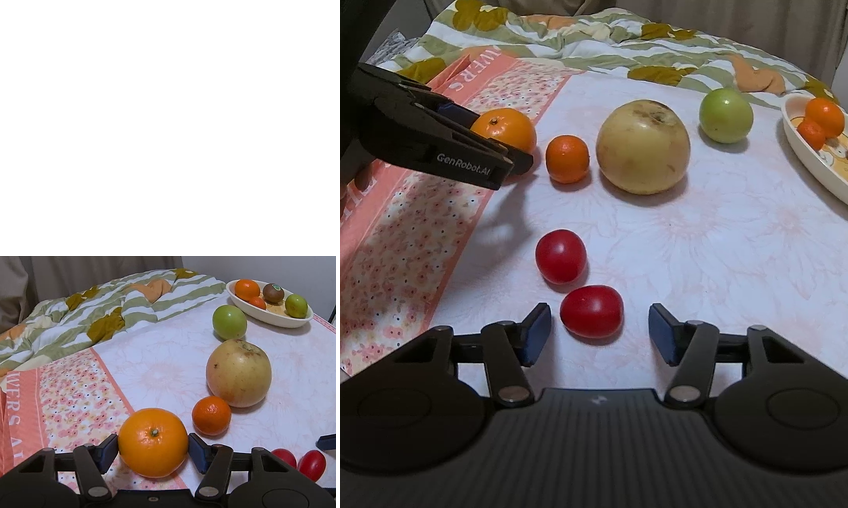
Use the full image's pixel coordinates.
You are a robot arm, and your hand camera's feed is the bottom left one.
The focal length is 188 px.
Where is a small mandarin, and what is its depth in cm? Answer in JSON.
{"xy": [211, 415], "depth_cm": 15.6}
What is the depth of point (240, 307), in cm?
29.4
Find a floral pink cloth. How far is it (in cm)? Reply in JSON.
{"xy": [65, 401], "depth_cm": 22.7}
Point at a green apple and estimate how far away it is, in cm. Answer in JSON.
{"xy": [229, 321], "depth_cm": 23.0}
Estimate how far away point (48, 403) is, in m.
0.231
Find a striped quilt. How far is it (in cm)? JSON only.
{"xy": [78, 320], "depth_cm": 75.2}
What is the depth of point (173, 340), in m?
0.277
